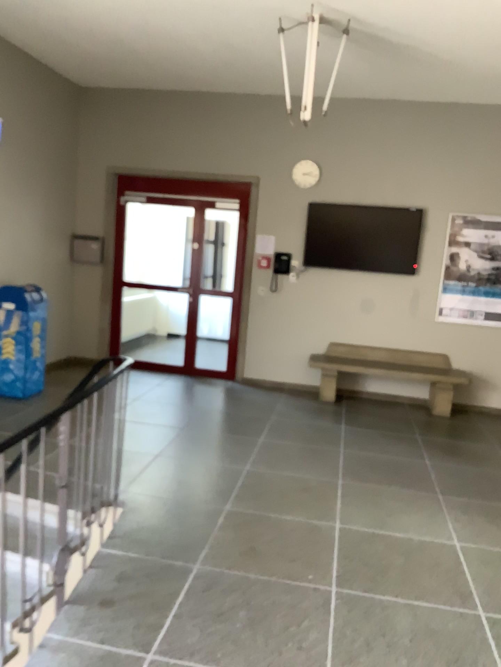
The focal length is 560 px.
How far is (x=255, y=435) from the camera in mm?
4895

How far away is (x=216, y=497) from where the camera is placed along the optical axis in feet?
11.8

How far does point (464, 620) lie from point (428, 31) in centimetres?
397

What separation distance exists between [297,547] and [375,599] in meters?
0.53

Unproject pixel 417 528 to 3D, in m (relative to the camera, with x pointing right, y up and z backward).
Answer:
(1.01, -1.23, -3.40)

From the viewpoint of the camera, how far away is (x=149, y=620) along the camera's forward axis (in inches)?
94.4

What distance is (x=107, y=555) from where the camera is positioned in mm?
2869

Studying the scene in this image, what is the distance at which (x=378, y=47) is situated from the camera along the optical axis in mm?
4691

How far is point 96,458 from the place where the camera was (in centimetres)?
281

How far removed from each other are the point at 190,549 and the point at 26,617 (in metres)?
0.95

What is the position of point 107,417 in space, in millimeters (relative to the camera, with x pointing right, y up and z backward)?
(-716, -456, -2830)

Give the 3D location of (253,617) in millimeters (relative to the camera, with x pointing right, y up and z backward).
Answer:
(16, -1281, -2475)

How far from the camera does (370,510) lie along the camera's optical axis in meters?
3.59

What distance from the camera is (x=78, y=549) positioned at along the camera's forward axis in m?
2.68

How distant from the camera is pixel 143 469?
3957mm
